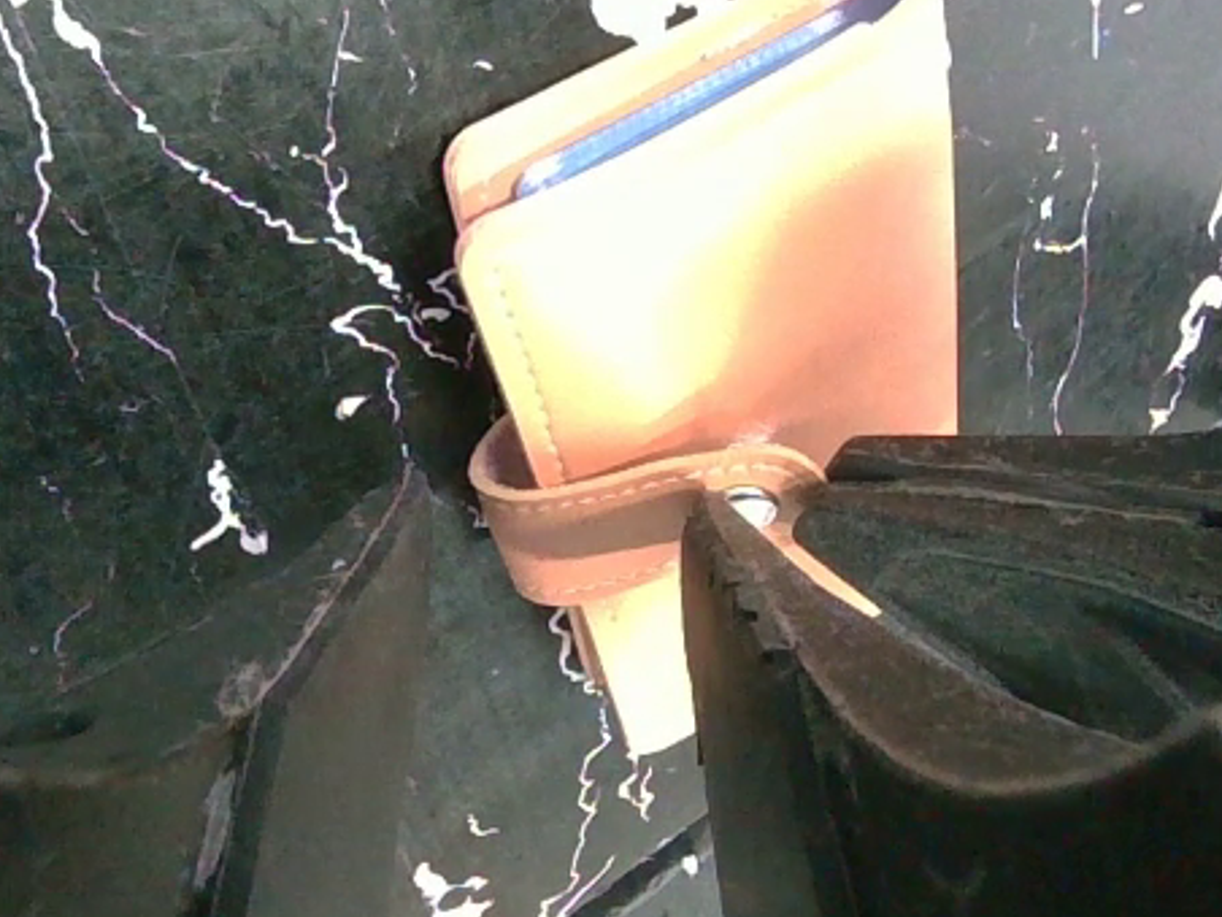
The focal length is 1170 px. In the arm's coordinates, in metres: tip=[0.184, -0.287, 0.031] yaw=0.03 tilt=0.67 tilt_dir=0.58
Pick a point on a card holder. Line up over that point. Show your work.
Card holder: pixel (709, 285)
Spot straight below the gripper: (547, 502)
Offset right in the image: about 0.022 m
Offset up in the image: about 0.026 m
Image right, in the arm's axes = (cos(yaw), sin(yaw)) = (cos(0.03), sin(0.03)) = (1.000, 0.030)
Image up, in the arm's axes = (-sin(yaw), cos(yaw)) = (-0.030, 1.000)
Move = offset right * image right + offset up * image up = 0.022 * (1.000, 0.030) + 0.026 * (-0.030, 1.000) = (0.021, 0.027) m
New position = tip + move = (0.184, -0.287) + (0.021, 0.027) = (0.205, -0.260) m
Distance to move = sqrt(0.021^2 + 0.027^2) = 0.034 m
Lined up already (within 0.02 m)? 0.034 >= 0.02, so no
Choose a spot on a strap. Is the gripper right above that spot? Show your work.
Strap: pixel (590, 534)
Spot straight below the gripper: (547, 502)
Offset right in the image: about 0.005 m
Offset up in the image: about -0.005 m
Image right, in the arm's axes = (cos(yaw), sin(yaw)) = (cos(0.03), sin(0.03)) = (1.000, 0.030)
Image up, in the arm's axes = (-sin(yaw), cos(yaw)) = (-0.030, 1.000)
Move = offset right * image right + offset up * image up = 0.005 * (1.000, 0.030) + (-0.005) * (-0.030, 1.000) = (0.005, -0.005) m
New position = tip + move = (0.184, -0.287) + (0.005, -0.005) = (0.189, -0.292) m
Distance to move = sqrt(0.005^2 + (-0.005)^2) = 0.007 m
Lined up (within 0.02 m)? 0.007 < 0.02, so yes
